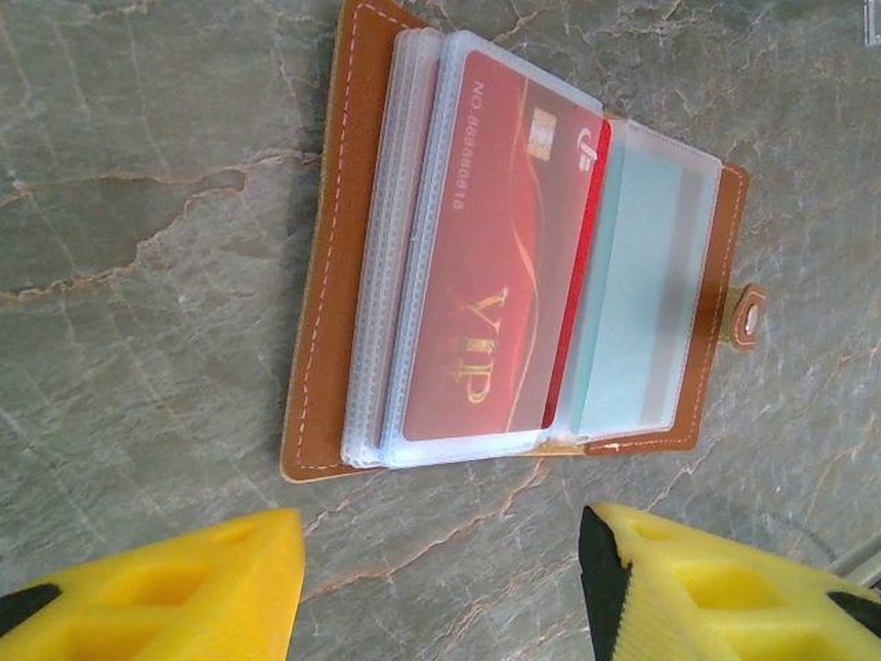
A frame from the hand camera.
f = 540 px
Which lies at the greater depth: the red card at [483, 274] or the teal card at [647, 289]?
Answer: The teal card
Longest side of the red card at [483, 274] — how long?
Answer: About 8.5 cm
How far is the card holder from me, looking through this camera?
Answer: About 11.4 cm
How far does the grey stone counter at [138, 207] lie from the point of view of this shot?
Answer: About 10.0 cm
